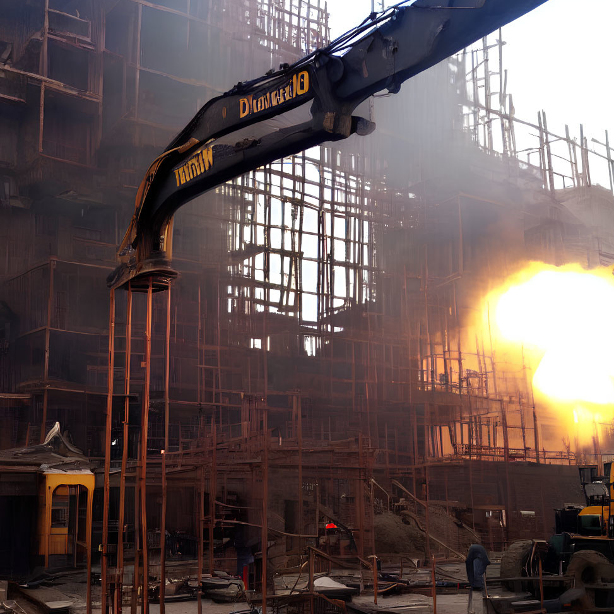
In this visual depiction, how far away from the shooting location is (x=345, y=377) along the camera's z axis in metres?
44.0

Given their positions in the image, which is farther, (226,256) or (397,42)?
(226,256)

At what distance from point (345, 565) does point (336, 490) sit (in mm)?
10052

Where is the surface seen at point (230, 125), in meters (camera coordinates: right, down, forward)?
(-1.05, -2.47, 10.56)

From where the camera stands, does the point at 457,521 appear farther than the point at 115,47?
No

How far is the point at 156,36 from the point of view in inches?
1615

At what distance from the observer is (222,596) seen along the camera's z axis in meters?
16.7

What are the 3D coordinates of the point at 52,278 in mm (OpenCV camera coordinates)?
(-10445, -1166, 31807)

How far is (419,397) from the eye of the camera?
41.3 m

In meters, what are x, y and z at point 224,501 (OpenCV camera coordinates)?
(-2.51, 5.91, 23.57)

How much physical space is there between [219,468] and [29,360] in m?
15.4

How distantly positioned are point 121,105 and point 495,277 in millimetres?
28144

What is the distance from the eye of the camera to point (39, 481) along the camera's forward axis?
22.4m

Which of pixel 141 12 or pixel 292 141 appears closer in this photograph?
pixel 292 141

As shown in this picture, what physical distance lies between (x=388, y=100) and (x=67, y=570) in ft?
125

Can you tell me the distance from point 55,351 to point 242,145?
2623 centimetres

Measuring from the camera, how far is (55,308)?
34014 millimetres

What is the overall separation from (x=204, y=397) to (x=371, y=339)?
10.8m

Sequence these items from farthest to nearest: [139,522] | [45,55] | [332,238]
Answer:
[332,238]
[45,55]
[139,522]

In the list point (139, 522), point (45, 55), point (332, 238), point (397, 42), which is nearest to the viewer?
point (397, 42)

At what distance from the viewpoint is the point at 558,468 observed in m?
34.4

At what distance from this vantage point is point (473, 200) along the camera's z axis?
48687mm

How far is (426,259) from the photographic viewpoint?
45890 millimetres
